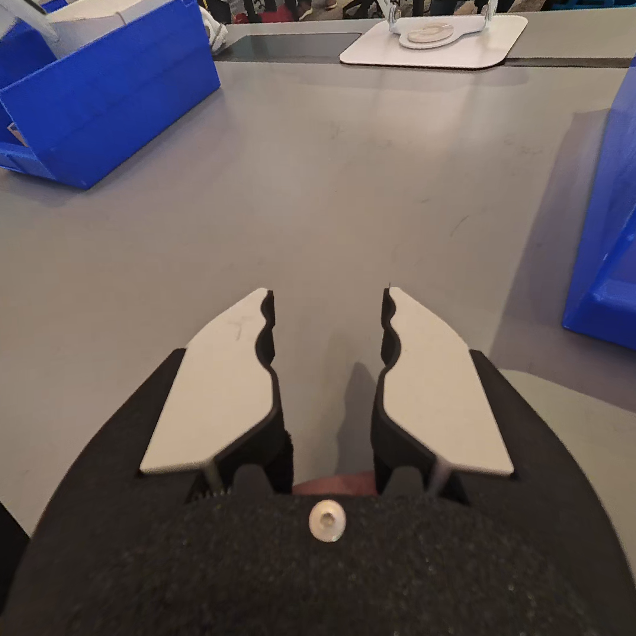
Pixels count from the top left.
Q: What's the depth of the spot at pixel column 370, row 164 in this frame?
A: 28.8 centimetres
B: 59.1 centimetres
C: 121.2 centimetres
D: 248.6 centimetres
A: A
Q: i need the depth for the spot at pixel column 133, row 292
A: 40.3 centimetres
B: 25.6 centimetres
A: B
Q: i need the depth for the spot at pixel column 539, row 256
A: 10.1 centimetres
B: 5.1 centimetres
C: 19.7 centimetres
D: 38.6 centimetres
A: C
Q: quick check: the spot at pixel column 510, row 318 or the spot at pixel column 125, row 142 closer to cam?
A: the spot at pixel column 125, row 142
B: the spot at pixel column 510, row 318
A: B
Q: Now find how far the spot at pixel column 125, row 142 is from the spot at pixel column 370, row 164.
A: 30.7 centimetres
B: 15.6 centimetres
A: A
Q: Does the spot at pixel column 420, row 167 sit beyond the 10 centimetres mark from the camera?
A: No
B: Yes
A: B
